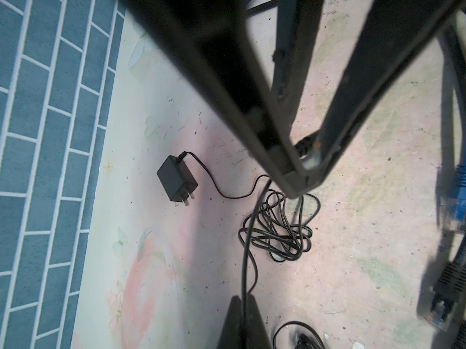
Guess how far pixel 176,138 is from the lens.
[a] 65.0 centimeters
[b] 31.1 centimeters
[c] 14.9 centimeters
b
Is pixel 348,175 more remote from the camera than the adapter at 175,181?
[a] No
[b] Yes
a
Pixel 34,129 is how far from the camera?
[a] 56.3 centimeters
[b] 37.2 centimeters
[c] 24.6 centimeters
b
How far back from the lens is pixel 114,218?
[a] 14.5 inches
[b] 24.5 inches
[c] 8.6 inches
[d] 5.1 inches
a
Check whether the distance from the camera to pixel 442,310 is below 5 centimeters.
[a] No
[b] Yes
a
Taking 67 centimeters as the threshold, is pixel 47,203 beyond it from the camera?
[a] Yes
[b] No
b
